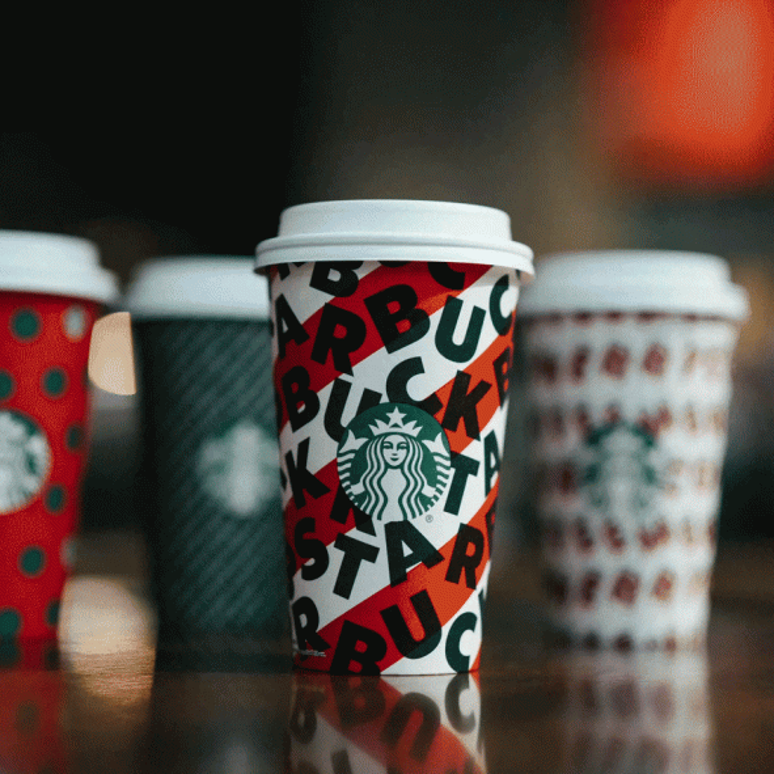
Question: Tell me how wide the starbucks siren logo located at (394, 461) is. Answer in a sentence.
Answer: For the starbucks siren logo located at (394, 461), the width is 3.9 centimetres.

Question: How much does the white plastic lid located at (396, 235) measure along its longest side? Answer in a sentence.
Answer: The object referred to as the white plastic lid located at (396, 235) is roughly 9.1 centimetres long.

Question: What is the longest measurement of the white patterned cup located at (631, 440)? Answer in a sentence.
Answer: Measured along its longest side, the white patterned cup located at (631, 440) is about 15.3 centimetres.

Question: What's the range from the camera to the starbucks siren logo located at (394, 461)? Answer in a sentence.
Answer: In camera coordinates, the starbucks siren logo located at (394, 461) has a depth of 50.0 centimetres.

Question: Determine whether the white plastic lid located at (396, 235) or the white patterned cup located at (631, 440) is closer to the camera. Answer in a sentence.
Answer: For the white plastic lid located at (396, 235) versus the white patterned cup located at (631, 440), closer to the camera is the white plastic lid.

